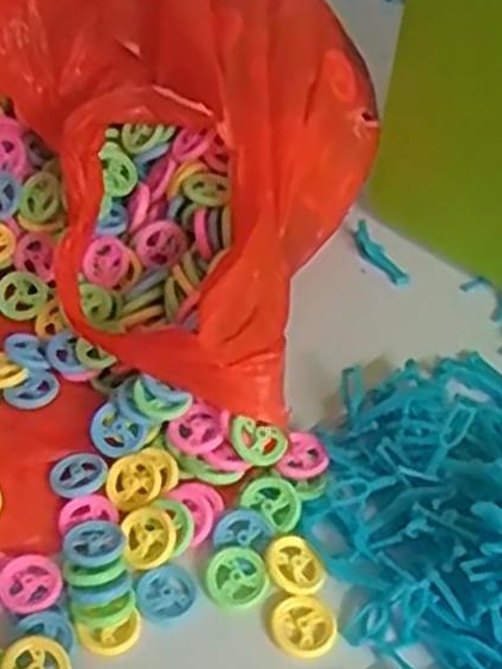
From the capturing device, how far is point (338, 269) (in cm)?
56.9

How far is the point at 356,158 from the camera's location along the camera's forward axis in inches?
21.68

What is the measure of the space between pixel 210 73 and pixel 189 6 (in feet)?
0.161

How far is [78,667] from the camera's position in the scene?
1.220 feet

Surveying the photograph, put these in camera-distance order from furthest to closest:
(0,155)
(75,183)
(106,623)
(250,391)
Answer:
(0,155) → (75,183) → (250,391) → (106,623)

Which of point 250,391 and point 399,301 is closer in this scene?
point 250,391

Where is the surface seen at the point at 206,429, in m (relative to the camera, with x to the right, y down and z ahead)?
(-0.022, 0.048, 0.444)

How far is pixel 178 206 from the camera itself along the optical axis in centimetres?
51.3

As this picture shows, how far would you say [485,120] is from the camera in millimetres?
556

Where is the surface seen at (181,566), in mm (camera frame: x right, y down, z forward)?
(-33, 109, 411)

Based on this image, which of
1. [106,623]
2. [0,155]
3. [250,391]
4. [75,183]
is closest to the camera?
[106,623]

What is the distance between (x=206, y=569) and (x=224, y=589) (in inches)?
0.50

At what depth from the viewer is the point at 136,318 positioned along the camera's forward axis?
493mm

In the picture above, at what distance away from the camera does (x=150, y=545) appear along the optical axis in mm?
415

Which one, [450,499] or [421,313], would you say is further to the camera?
[421,313]

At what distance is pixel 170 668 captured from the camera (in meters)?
0.381

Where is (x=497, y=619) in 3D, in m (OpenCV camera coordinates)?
(0.104, 0.121, 0.380)

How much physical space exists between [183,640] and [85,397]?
0.150 meters

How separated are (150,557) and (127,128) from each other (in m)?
0.254

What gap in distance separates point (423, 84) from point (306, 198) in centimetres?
9.4

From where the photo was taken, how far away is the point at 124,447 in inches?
17.81

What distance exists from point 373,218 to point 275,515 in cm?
22.5

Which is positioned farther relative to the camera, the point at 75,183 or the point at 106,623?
the point at 75,183
